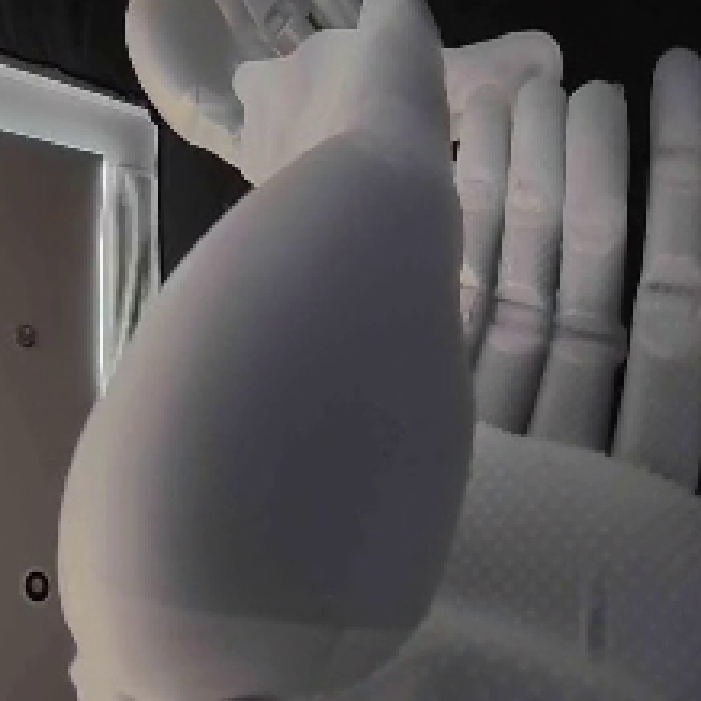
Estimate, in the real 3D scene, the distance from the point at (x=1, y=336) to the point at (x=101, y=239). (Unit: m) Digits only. 0.44
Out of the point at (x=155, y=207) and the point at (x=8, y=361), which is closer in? point at (x=8, y=361)
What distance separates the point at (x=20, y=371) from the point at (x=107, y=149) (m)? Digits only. 0.71
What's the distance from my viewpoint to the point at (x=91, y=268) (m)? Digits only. 1.33
